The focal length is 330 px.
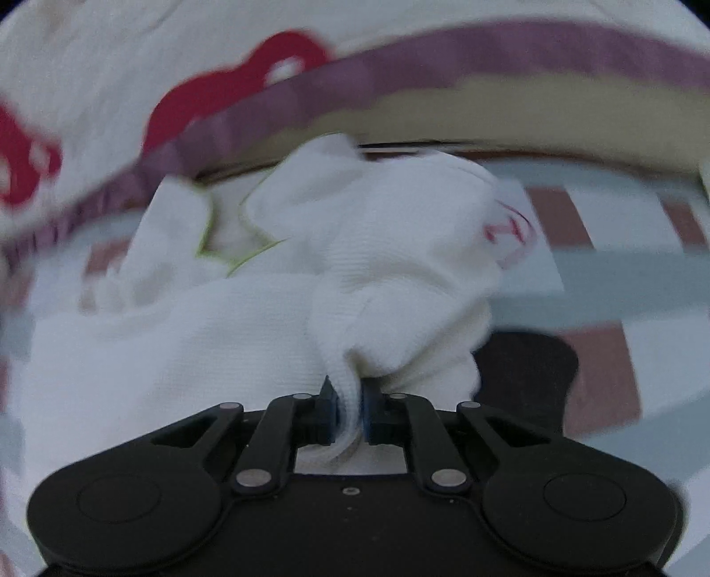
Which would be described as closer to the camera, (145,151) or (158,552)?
(158,552)

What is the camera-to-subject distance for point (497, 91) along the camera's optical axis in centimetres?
20.2

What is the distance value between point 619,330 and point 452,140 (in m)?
0.205

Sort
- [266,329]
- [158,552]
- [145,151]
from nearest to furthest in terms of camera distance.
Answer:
[158,552], [266,329], [145,151]

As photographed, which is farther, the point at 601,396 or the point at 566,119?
the point at 566,119

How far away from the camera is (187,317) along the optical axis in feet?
0.556

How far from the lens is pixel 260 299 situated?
16.3 cm

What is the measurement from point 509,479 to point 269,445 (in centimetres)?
5.0

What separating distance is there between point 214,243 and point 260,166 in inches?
3.50

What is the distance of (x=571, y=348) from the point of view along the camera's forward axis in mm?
176

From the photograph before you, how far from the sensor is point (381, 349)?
0.116 meters

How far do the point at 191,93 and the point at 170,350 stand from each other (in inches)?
7.80

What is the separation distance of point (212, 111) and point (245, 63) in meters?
0.051

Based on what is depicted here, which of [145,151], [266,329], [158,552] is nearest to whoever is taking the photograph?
[158,552]

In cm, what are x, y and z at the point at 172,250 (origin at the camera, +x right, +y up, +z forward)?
(-13.5, 4.4, 22.6)

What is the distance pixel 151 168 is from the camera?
0.855 feet

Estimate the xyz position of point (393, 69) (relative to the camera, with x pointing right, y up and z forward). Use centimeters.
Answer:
(3.2, 17.3, 19.4)

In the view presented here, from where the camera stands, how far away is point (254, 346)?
157mm

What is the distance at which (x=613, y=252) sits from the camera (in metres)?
0.198

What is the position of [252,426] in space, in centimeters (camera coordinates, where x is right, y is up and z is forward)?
(-2.5, -3.1, 8.0)

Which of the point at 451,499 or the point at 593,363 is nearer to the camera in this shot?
the point at 451,499

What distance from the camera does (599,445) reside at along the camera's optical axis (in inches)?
5.79

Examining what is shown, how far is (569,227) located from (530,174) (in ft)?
0.197
